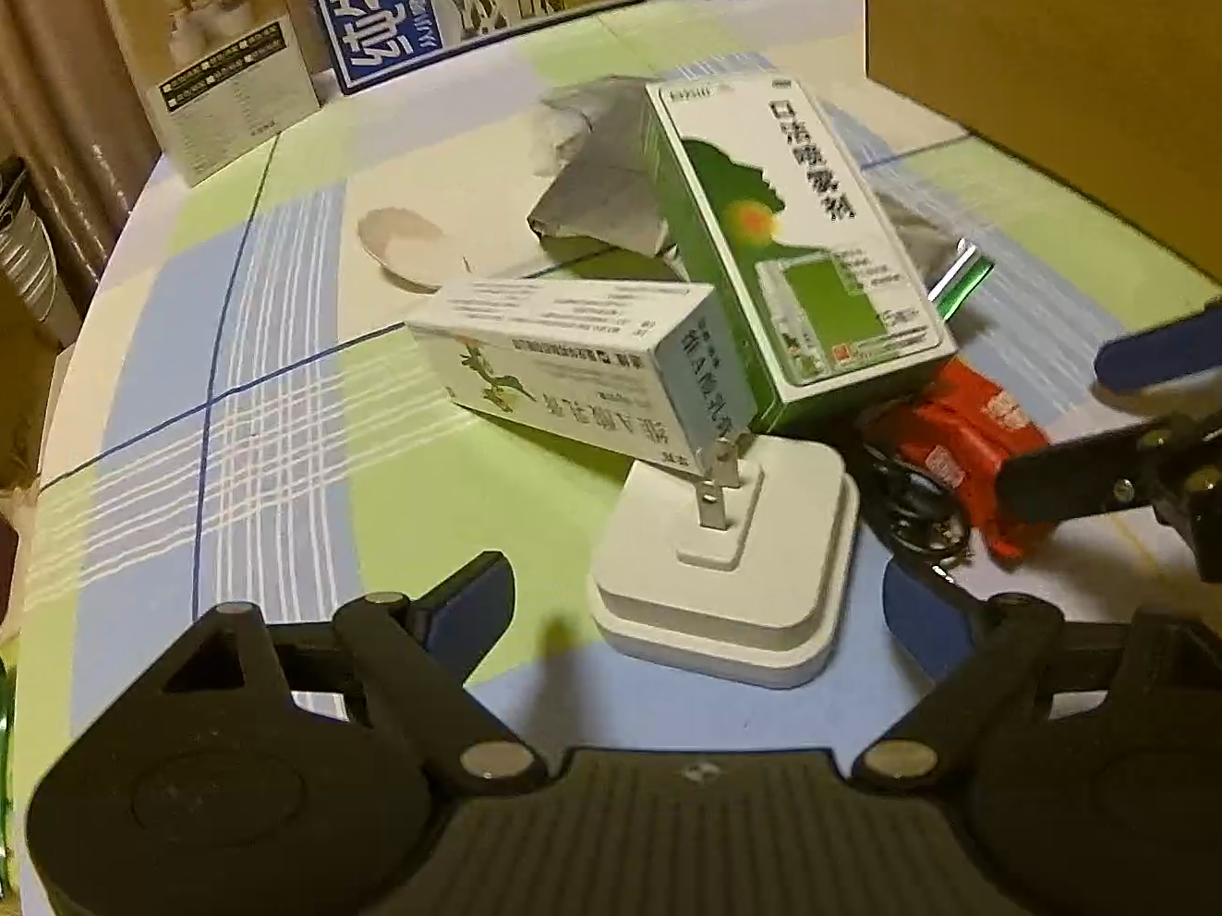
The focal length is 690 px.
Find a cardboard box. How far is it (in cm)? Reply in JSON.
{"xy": [628, 368], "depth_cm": 15.4}
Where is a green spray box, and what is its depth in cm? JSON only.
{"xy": [771, 214], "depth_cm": 18.8}
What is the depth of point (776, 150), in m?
0.199
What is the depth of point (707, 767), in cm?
6.0
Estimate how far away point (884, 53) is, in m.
0.374
